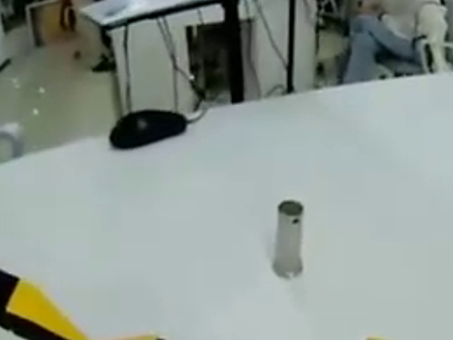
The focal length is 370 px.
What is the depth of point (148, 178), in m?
0.417
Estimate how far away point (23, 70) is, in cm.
352.4
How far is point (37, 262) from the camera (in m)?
0.306
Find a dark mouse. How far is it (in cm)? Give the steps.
Pixel: (140, 128)
Opposite edges: (110, 135), (183, 117)
Size in the image = sqrt((183 - 110)**2 + (135 - 117)**2) = 75 px
Real size ~ 10.3 cm
Distance from the camera = focal length * real size / size in the image = 370 * 10.3 / 75 = 50.8 cm
